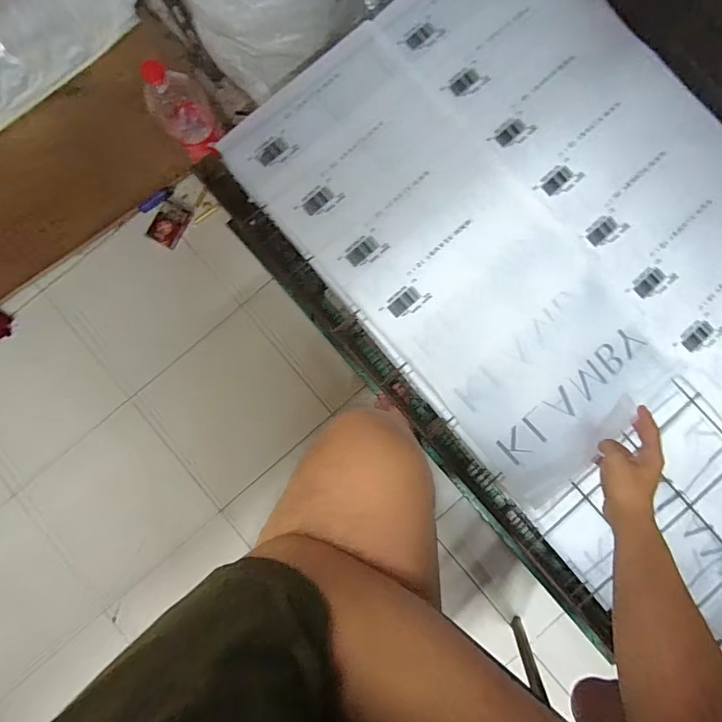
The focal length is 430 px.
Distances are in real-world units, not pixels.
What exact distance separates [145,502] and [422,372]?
0.726 m

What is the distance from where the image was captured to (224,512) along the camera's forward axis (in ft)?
2.962

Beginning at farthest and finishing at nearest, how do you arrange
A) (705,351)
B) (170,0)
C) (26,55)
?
(26,55)
(170,0)
(705,351)

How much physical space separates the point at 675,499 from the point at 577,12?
2.431 feet

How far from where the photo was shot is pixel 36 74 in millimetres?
900

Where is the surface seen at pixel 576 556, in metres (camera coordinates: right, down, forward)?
(0.313, 0.280, 0.625)

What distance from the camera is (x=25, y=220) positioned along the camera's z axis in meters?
1.005

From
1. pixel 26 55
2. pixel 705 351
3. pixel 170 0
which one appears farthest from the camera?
pixel 26 55

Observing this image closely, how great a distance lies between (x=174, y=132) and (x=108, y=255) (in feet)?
1.172

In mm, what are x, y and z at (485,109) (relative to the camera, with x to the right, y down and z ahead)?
(186, -376, 618)

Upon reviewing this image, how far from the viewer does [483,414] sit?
0.604 meters

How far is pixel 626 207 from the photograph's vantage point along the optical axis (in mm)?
603

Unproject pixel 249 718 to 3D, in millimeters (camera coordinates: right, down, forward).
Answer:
(-47, 152, 194)

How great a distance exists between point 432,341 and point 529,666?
1.939ft

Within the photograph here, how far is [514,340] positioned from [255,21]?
75.2cm

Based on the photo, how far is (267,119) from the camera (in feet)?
2.029

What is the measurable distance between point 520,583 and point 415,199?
0.780 meters

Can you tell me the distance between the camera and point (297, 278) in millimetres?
766

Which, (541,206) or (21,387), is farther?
(21,387)

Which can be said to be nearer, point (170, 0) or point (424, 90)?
point (424, 90)

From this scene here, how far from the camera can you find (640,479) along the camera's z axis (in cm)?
48.2

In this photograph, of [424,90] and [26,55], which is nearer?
[424,90]

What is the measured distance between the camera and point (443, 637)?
29.3cm
